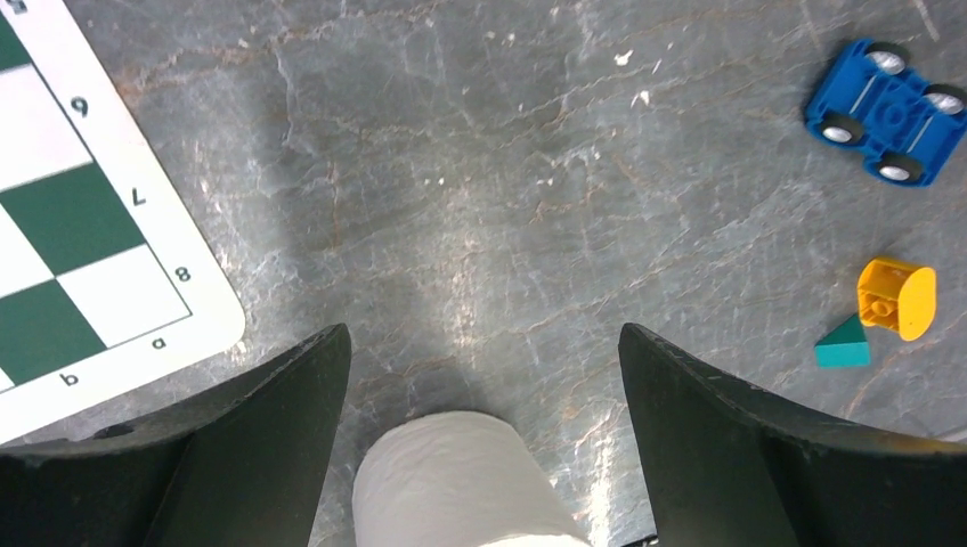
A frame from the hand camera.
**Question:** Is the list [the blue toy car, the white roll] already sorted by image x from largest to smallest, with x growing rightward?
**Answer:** Yes

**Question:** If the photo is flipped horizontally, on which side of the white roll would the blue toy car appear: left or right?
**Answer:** Left

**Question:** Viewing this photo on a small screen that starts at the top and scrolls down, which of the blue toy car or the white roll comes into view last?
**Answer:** The white roll

